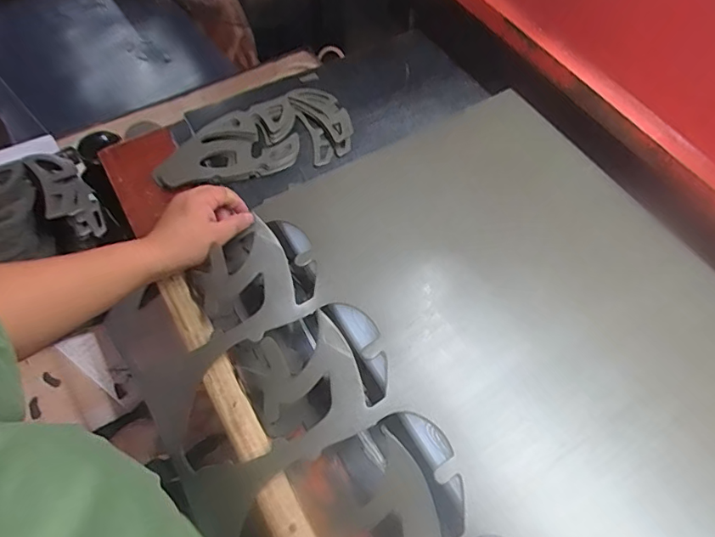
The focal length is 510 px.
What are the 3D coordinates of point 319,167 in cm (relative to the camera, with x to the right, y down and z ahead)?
(-4.9, -13.0, 66.3)

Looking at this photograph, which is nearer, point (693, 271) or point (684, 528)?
point (684, 528)

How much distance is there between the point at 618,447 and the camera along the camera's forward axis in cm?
45.1

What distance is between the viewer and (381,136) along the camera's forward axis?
681 millimetres

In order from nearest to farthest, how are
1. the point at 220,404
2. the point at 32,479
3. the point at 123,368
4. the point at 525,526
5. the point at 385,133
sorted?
the point at 32,479
the point at 525,526
the point at 220,404
the point at 385,133
the point at 123,368

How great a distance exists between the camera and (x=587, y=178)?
605 mm

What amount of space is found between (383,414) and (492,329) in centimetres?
13.8

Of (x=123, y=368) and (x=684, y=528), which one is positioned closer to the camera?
(x=684, y=528)

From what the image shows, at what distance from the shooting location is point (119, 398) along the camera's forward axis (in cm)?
76.1

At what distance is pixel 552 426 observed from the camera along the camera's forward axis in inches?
18.04

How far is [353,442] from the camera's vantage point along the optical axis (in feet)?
1.59

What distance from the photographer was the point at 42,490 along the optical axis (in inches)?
10.16

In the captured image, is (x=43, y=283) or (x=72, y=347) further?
(x=72, y=347)

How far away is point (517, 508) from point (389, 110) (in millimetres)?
518

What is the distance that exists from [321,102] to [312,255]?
26.1cm

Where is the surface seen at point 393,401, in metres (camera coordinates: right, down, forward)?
(0.033, 0.122, 0.469)

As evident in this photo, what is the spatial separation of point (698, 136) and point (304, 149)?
0.44m

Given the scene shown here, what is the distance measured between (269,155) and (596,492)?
1.680ft

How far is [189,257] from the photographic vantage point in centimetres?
52.6

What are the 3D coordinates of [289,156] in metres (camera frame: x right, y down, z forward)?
(-0.088, -0.144, 0.660)

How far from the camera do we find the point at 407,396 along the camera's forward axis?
1.548ft

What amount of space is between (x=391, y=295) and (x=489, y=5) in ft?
1.29

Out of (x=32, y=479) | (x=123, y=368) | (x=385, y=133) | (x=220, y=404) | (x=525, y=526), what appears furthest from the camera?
(x=123, y=368)
